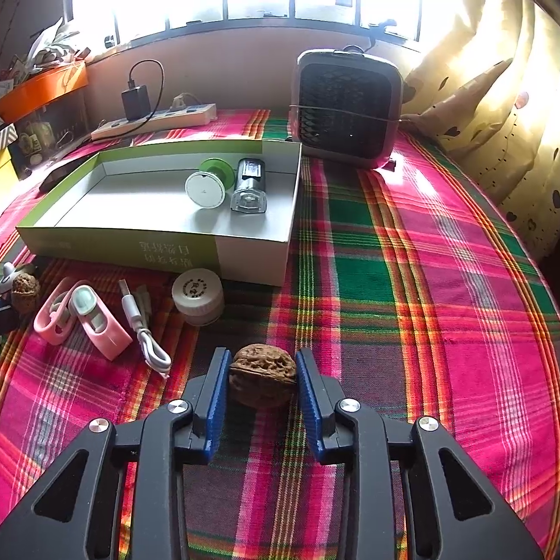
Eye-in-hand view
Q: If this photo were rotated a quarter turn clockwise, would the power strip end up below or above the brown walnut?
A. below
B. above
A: B. above
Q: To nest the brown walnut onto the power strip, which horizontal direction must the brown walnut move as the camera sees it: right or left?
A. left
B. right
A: A. left
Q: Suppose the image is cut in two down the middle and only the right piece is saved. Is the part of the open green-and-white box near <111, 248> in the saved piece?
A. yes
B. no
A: B. no
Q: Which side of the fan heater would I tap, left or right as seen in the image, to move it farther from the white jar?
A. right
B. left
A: B. left
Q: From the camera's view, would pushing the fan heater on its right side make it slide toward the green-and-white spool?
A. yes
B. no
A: A. yes
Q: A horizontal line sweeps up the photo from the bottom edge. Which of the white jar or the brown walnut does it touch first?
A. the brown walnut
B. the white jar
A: A. the brown walnut
